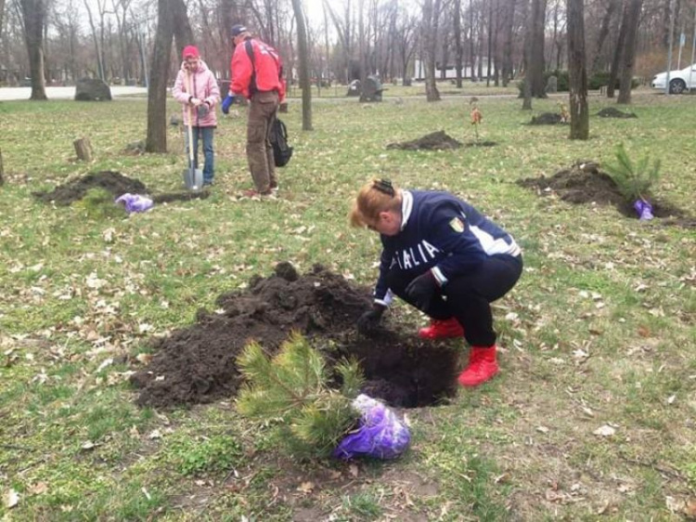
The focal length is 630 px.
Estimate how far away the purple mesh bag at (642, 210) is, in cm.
682.0
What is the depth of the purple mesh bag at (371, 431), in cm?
279.9
